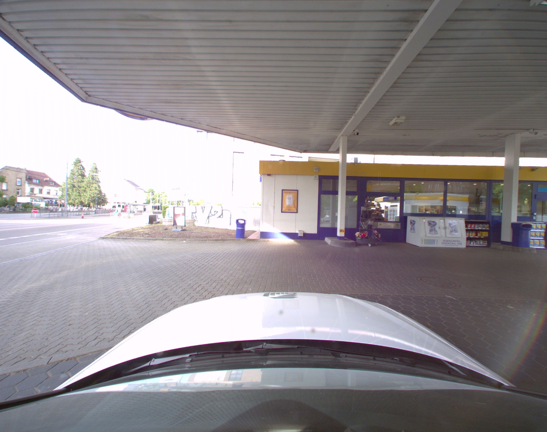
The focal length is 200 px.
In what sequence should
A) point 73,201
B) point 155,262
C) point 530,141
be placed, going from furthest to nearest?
point 73,201, point 530,141, point 155,262

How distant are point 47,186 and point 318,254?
99237 millimetres

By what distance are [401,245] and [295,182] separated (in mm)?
5157

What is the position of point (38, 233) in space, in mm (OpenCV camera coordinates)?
(-15673, 1205, 13418)

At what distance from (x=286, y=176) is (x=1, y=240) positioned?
1482cm

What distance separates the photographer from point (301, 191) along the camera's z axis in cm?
934

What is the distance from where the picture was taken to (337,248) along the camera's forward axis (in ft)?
24.9

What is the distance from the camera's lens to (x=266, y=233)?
946 centimetres

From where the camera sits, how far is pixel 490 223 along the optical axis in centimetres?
911

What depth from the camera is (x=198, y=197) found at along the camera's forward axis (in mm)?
38550

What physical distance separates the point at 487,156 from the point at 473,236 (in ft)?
16.3

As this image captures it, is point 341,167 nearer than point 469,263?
No

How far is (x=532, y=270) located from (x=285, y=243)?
7.20 m

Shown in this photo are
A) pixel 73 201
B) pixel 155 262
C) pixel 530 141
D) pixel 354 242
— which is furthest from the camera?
pixel 73 201

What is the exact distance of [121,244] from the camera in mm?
9297

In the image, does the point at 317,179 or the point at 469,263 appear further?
the point at 317,179

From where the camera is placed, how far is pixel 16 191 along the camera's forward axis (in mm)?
59572

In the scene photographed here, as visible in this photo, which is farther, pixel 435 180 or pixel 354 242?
pixel 435 180

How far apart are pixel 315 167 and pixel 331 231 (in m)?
2.94

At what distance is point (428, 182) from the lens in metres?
10.0

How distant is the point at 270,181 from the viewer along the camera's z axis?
9.39 metres

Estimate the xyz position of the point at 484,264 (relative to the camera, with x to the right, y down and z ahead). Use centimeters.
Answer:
(595, 142, 587)

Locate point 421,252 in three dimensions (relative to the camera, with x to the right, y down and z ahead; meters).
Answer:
(5.12, 1.32, 7.24)
